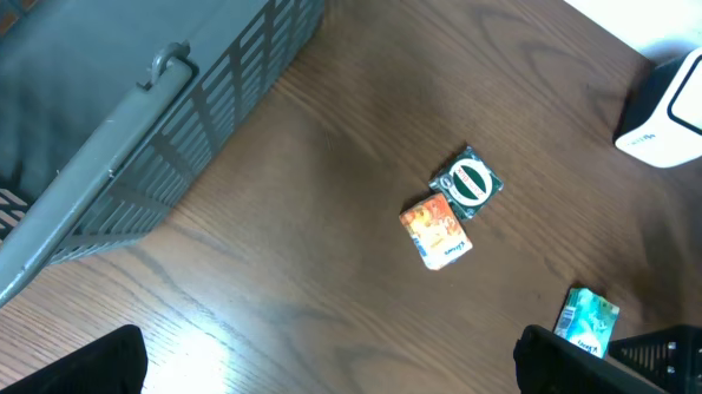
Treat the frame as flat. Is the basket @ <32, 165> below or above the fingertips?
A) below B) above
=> B
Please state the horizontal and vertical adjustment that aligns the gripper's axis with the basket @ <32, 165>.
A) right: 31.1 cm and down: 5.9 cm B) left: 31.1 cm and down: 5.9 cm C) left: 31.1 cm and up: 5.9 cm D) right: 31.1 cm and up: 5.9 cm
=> B
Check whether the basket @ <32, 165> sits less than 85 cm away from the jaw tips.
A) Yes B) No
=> A
